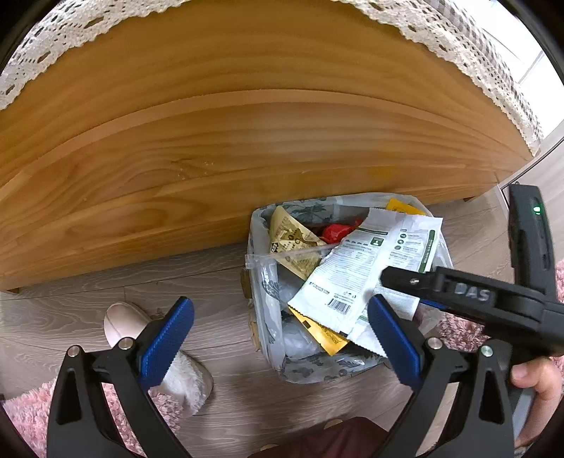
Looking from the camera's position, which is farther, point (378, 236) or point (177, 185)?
point (378, 236)

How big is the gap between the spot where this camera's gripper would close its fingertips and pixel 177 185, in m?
0.11

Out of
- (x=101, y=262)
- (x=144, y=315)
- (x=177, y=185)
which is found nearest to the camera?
(x=177, y=185)

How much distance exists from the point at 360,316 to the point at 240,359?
0.26 metres

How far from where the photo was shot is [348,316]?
19.4 cm

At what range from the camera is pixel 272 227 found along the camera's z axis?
9.32 inches

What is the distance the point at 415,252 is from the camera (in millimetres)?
201

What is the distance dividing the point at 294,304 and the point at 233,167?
0.15 metres

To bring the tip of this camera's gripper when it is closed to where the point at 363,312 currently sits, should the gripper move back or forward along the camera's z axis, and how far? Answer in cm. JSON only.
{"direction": "forward", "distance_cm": 6.2}

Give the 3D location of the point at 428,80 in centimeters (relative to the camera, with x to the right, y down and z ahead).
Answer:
(10.2, -10.7, 9.1)

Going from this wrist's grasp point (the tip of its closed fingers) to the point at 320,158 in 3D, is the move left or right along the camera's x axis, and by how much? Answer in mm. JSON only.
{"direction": "right", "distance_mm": 35}

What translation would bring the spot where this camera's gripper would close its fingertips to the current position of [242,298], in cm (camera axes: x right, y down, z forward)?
(-6.6, 7.5, 24.4)

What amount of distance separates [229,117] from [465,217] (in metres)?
0.83

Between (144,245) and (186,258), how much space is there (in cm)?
13.6

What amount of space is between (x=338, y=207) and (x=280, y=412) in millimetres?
391

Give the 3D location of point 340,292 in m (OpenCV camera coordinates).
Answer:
(0.063, 0.058, 0.215)

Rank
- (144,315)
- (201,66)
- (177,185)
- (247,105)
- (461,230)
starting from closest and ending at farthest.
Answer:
(201,66)
(247,105)
(177,185)
(144,315)
(461,230)

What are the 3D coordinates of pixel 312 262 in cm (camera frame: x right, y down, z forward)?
(3.9, 3.0, 24.8)

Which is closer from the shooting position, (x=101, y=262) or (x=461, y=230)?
(x=101, y=262)

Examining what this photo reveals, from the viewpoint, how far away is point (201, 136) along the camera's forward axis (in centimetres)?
11.7

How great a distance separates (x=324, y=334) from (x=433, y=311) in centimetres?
17.3

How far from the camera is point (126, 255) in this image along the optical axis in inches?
10.37

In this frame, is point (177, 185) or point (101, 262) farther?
point (101, 262)

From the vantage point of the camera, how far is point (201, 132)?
0.11 meters

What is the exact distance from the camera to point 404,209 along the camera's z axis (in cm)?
25.9

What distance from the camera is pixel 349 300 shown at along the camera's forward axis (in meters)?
0.21

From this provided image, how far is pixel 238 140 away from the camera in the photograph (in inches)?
5.12
